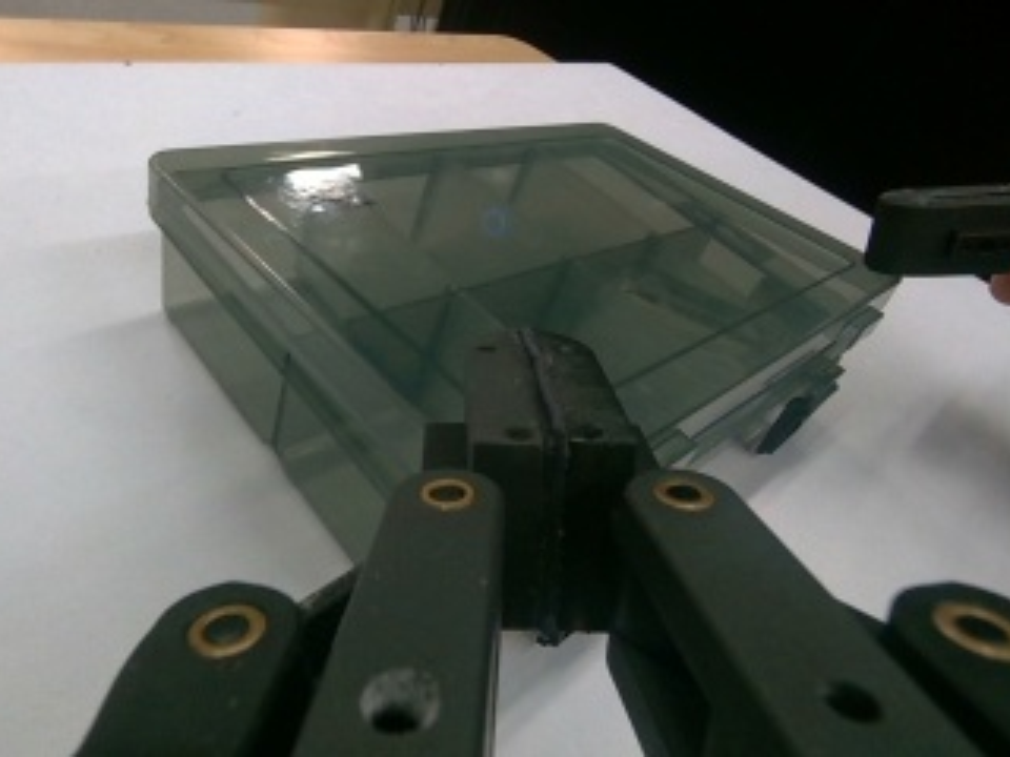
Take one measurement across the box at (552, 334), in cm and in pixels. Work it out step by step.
Physical size: about 20.5 cm
Endpoints: (203, 357), (878, 314)
Apparent size = sqrt((878 - 203)^2 + (357 - 314)^2) = 676 px
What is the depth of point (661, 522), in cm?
6.9
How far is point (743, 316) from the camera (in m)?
0.201
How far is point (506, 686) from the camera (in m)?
0.142
